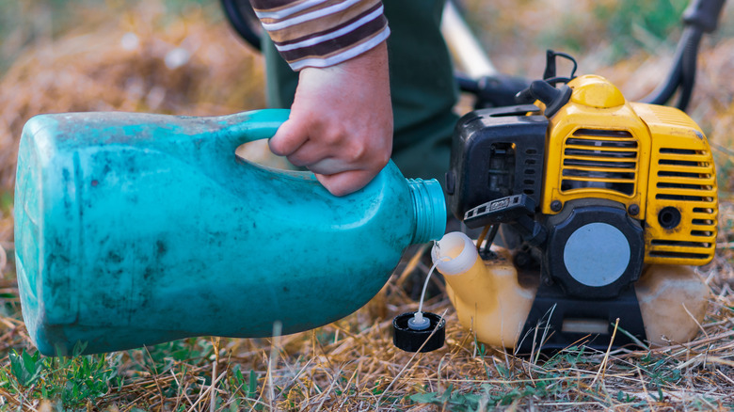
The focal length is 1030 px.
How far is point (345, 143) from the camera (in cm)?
71.1
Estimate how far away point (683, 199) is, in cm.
77.2
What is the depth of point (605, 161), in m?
0.761
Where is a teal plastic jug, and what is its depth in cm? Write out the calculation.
Pixel: (192, 230)
Edges: (15, 227), (437, 238)
Apparent span = √((437 - 15)² + (238 - 227)²) = 422 px
Physical span ≈ 29.0 cm
Depth = focal length · physical span / apparent span = 1030 · 29.0 / 422 = 70.8 cm
